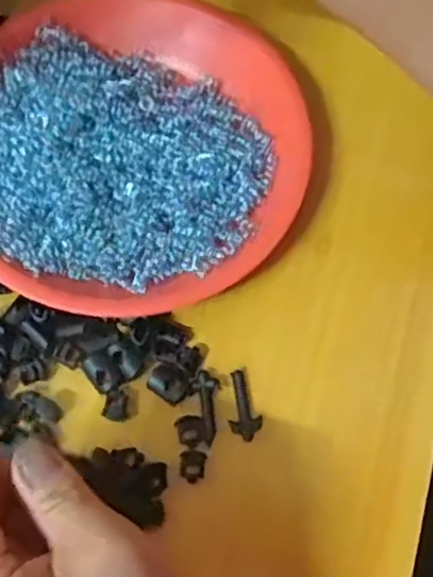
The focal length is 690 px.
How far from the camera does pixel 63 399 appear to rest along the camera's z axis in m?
0.354

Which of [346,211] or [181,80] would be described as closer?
[181,80]

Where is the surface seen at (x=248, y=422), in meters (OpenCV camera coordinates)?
(0.016, 0.067, 0.343)

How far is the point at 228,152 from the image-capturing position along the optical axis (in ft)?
1.260

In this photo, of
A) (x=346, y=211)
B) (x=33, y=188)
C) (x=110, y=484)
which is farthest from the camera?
(x=346, y=211)

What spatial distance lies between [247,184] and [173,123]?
5.5cm

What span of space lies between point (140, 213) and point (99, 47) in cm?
11.7

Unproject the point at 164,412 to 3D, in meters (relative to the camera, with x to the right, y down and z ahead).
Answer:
(-0.026, 0.063, 0.348)

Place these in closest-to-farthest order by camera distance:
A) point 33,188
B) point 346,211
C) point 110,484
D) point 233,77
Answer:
1. point 110,484
2. point 33,188
3. point 233,77
4. point 346,211

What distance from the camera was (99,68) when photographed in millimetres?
399

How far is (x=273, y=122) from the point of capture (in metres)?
0.397

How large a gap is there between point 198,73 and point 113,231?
11.5cm

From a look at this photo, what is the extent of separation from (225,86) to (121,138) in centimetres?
7.3

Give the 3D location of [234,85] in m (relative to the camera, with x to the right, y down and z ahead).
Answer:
(0.011, -0.115, 0.409)

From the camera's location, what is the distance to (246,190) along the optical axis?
37.6 cm

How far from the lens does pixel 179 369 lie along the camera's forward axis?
1.147ft

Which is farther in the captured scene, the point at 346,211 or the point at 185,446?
the point at 346,211

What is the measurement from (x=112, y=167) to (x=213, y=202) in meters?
0.056

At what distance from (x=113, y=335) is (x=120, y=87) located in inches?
5.47

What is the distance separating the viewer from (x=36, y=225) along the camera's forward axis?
0.361 meters

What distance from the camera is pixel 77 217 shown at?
366 mm

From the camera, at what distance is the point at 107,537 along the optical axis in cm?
23.2
